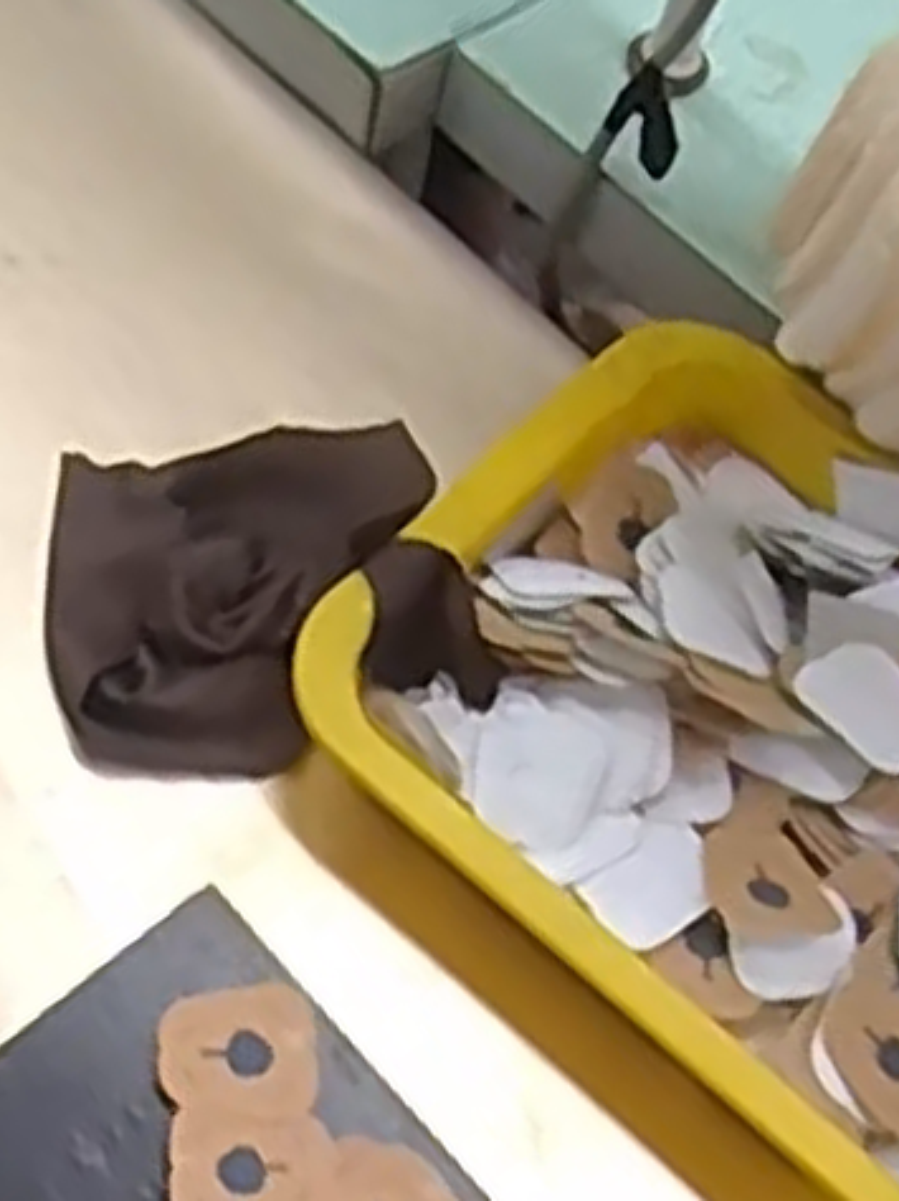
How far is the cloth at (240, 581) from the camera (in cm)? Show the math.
Opposite edges: (47, 662), (502, 665)
Physical size ≈ 12.9 cm
Size in the image = √((502 - 47)² + (665 - 662)²) = 455 px
Focal length ≈ 1720 px
Depth = focal length × physical size / size in the image = 1720 × 12.9 / 455 = 48.8 cm
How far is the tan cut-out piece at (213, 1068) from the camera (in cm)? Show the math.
Opposite edges: (156, 1050), (316, 1050)
Physical size ≈ 3.9 cm
Size in the image = 316 - 156 = 160 px
Depth = focal length × physical size / size in the image = 1720 × 3.9 / 160 = 41.9 cm
